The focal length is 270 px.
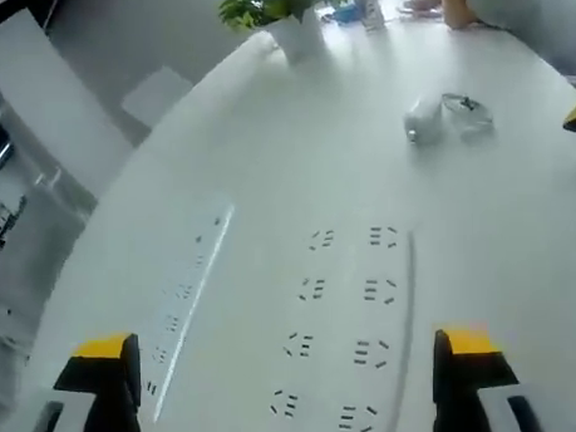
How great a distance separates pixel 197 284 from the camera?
28.7 centimetres

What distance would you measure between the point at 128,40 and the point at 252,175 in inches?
110.54

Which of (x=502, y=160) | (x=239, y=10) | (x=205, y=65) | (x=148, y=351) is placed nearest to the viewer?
(x=502, y=160)

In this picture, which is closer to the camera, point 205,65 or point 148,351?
point 148,351

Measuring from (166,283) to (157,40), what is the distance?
2.651 meters

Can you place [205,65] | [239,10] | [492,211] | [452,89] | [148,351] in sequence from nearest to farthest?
[492,211], [148,351], [452,89], [239,10], [205,65]

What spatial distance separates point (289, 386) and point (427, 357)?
0.326ft

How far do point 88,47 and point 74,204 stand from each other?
2.165m

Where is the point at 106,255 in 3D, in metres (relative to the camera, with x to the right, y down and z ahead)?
(-0.361, 0.079, 0.435)

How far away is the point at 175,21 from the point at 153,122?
62.02 inches

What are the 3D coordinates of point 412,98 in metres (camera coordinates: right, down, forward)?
(0.184, -0.172, 0.333)

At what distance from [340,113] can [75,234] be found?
0.852m

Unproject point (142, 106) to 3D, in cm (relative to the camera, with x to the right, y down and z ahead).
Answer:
(-66.8, -50.8, 101.9)

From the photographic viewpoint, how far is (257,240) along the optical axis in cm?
29.0

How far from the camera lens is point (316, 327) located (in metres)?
0.173

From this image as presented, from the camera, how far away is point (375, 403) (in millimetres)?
129

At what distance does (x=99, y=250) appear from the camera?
463 mm

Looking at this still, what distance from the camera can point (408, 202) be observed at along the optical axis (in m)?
0.238

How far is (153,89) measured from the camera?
1095mm

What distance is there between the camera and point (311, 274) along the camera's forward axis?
0.204 metres

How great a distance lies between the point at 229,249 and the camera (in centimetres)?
30.0

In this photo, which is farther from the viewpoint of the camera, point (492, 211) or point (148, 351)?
point (148, 351)

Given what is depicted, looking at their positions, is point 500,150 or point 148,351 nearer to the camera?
point 500,150
